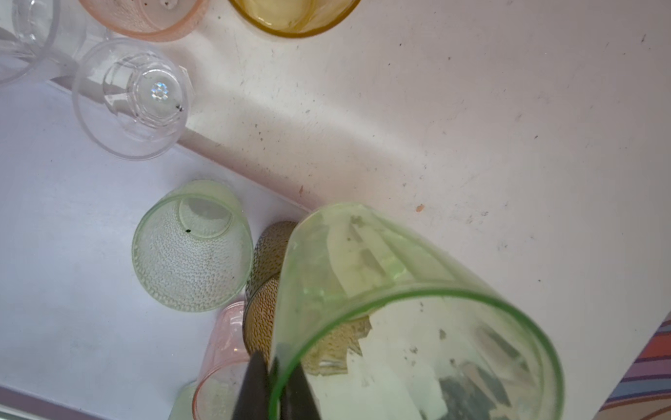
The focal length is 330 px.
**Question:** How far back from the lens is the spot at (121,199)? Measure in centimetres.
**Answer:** Approximately 23.7 cm.

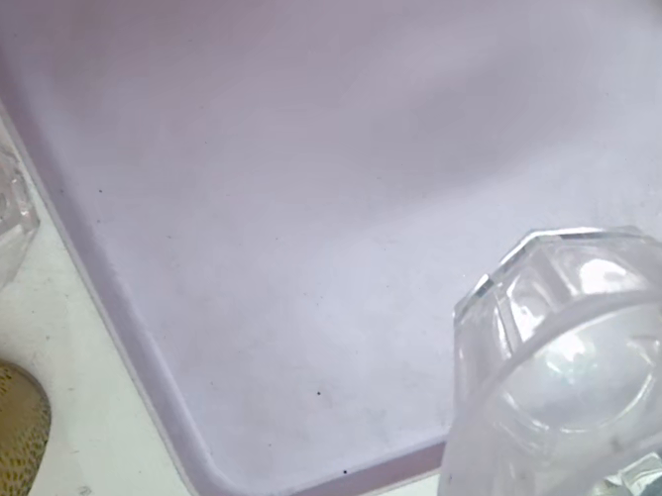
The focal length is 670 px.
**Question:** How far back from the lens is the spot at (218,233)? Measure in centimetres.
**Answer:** Approximately 27.5 cm.

